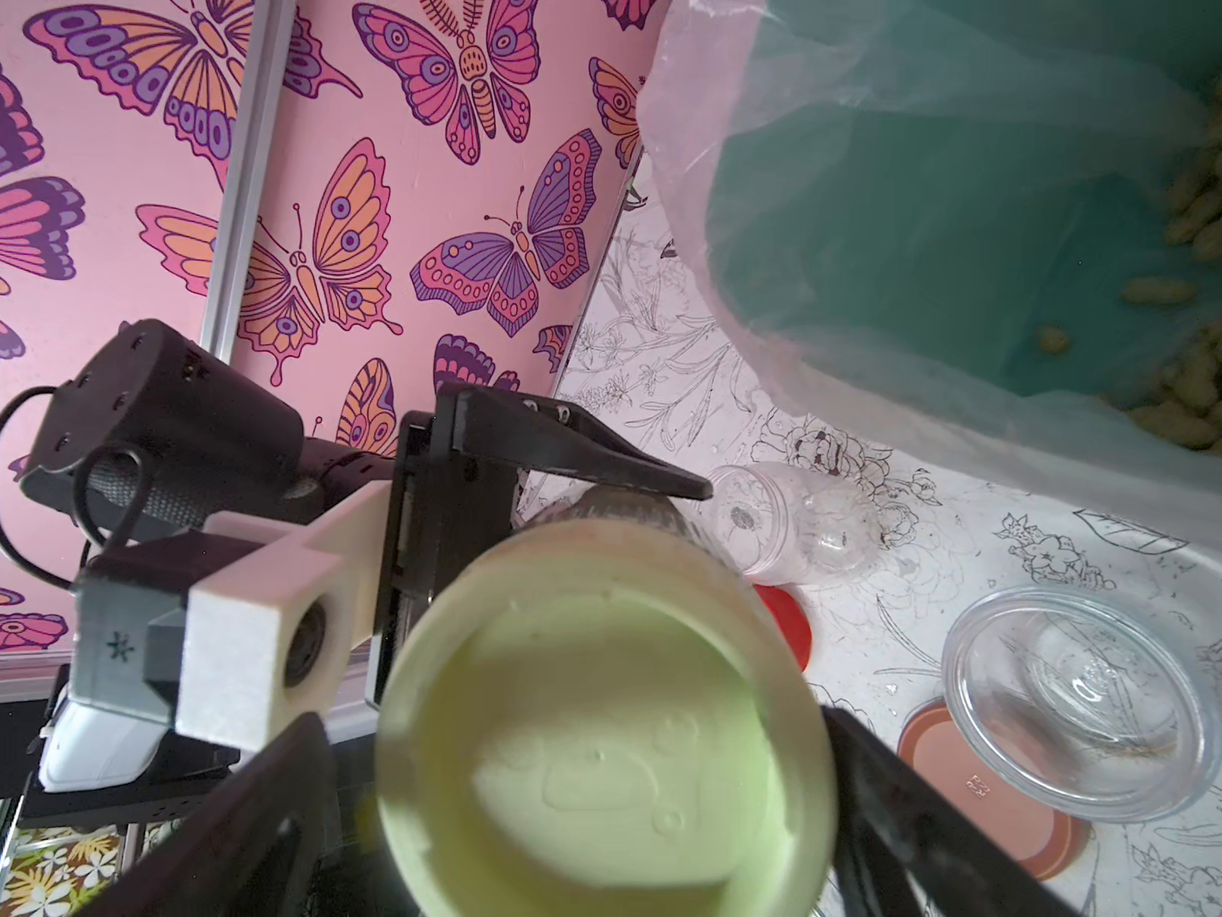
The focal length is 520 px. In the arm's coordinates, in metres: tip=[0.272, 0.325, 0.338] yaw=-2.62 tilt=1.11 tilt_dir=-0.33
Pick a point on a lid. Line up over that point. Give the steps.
Lid: at (1036, 832)
Where the gripper would land: (571, 744)
Gap right in the image ≈ -0.017 m (measured parallel to the ground, though from here the point appears right of the landing spot)
Gap up in the image ≈ -0.079 m
Image right, in the arm's axes = (cos(yaw), sin(yaw)) = (cos(-2.62), sin(-2.62)) = (-0.867, -0.498)
Image up, in the arm's axes = (-sin(yaw), cos(yaw)) = (0.498, -0.867)
Move = gap right × image right + gap up × image up = -0.017 × (-0.867, -0.498) + (-0.079) × (0.498, -0.867) = (-0.025, 0.077) m
Target = tip + move = (0.272, 0.325) + (-0.025, 0.077) = (0.247, 0.402) m
Length of the move = √((-0.025)² + 0.077²) = 0.081 m
Lined up before the move (within 0.02 m)? 0.081 ≥ 0.02, so no
